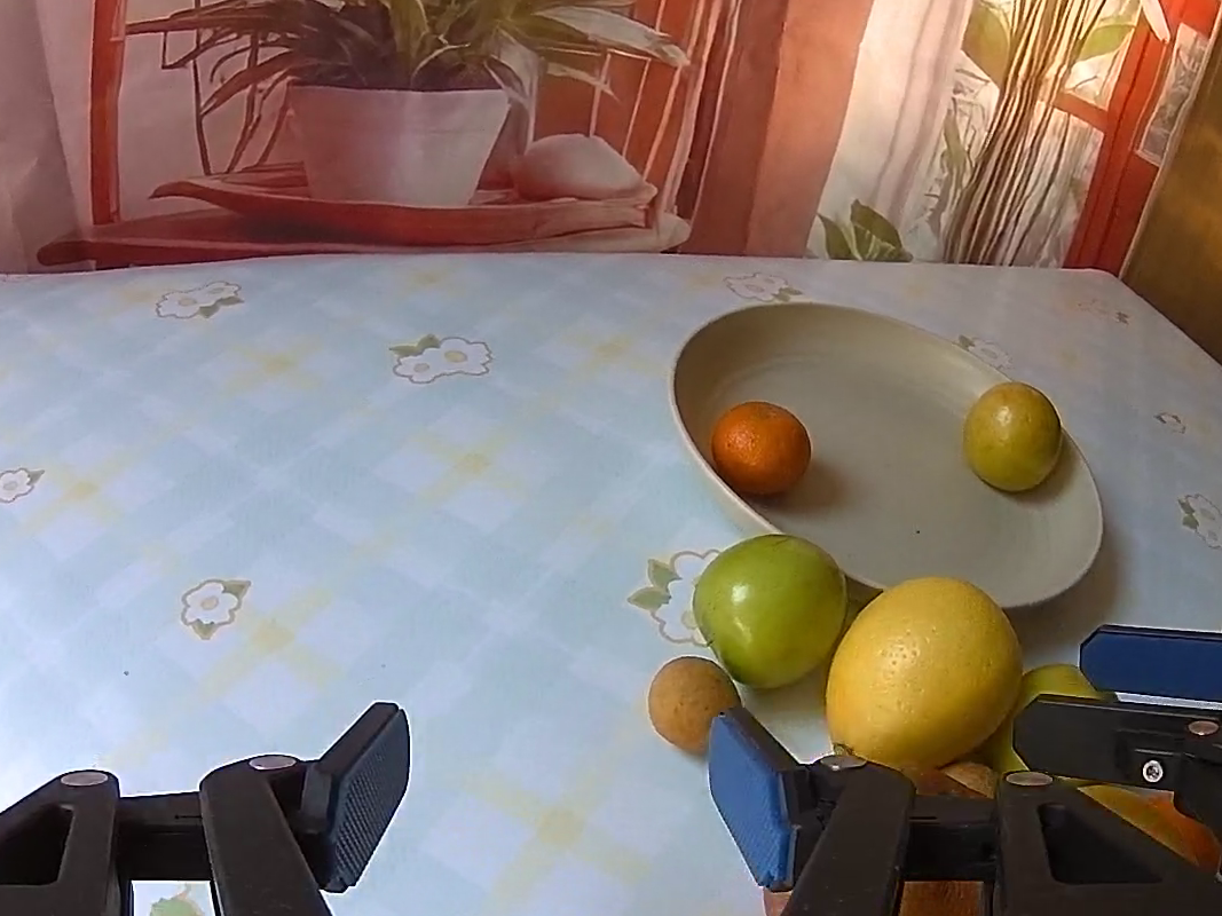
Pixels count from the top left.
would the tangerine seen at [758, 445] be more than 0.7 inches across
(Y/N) Y.
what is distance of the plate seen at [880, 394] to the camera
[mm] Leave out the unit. 385
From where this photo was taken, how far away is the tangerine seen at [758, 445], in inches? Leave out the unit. 12.1
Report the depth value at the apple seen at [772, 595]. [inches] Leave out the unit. 9.5
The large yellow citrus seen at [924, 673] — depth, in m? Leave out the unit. 0.217
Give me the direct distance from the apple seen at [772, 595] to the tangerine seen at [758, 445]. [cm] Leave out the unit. 8.4
